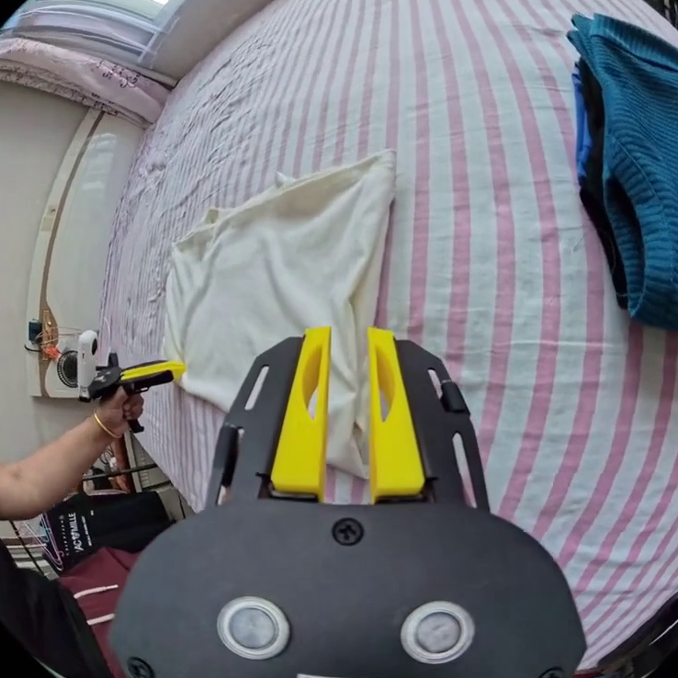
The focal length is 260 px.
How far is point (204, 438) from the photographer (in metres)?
0.395

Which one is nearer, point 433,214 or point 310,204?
point 433,214

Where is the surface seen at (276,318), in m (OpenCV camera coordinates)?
(-0.072, -0.024, 0.293)

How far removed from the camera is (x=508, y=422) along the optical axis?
15.3 centimetres

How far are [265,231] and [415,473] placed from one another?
326 millimetres

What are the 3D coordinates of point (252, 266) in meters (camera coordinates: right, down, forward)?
(-0.116, -0.095, 0.325)

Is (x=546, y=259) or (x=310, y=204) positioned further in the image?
(x=310, y=204)

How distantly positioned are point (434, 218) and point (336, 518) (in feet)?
0.690

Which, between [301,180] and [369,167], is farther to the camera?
[301,180]

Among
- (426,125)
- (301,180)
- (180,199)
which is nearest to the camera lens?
(426,125)

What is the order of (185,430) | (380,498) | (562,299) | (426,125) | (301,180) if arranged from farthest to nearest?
(185,430) → (301,180) → (426,125) → (562,299) → (380,498)

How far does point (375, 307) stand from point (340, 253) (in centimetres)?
6.6

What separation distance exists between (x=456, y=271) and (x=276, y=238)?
22.0cm

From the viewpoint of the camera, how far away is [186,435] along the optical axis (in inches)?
17.75

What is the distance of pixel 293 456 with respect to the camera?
0.217 feet

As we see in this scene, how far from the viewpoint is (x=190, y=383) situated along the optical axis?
40.7cm

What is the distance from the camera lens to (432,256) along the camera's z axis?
0.616 ft

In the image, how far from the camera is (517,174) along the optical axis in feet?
0.477

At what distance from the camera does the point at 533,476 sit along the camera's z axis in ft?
0.448

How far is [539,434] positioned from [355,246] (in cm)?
21.1

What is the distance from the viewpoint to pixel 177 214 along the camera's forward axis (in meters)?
0.535

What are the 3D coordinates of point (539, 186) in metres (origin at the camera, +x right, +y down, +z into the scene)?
(0.150, -0.114, 0.136)

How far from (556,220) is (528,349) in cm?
9.7
